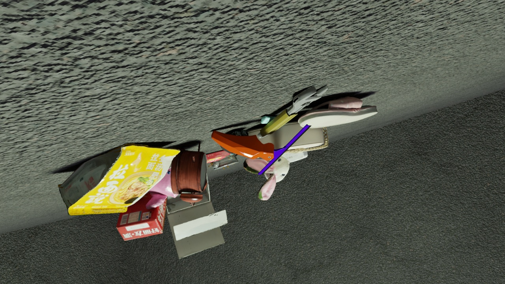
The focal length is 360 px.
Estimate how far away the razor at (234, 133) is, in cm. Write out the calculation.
Edges: (222, 148), (244, 128)
Physical size across the line of sight ≈ 7.9 cm
Apparent size = √((244 − 222)² + (148 − 128)²) = 30 px
Distance = focal length × physical size ÷ apparent size = 360 × 7.9 ÷ 30 = 94.8 cm
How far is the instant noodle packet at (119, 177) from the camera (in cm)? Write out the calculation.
Edges: (62, 197), (179, 150)
Physical size across the line of sight ≈ 27.8 cm
Apparent size = √((179 − 62)² + (197 − 150)²) = 126 px
Distance = focal length × physical size ÷ apparent size = 360 × 27.8 ÷ 126 = 79.4 cm
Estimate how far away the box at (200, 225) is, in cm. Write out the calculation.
Edges: (169, 198), (190, 255)
Physical size across the line of sight ≈ 21.2 cm
Apparent size = √((190 − 169)² + (255 − 198)²) = 61 px
Distance = focal length × physical size ÷ apparent size = 360 × 21.2 ÷ 61 = 125.1 cm
